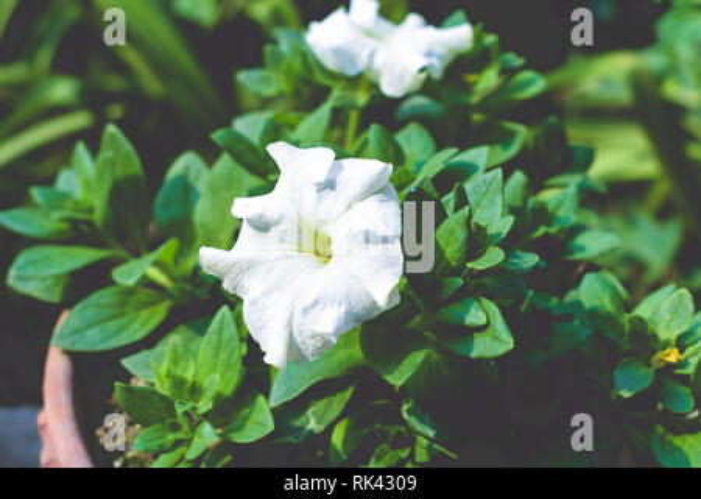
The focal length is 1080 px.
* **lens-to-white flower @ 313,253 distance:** 0.354m
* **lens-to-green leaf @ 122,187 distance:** 0.444m
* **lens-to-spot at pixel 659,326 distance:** 0.382m
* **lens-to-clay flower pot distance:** 0.427m
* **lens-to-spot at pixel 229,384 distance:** 0.383m
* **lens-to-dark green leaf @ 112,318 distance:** 0.426m
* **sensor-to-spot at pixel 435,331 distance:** 0.367m
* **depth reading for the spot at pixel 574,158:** 0.440m
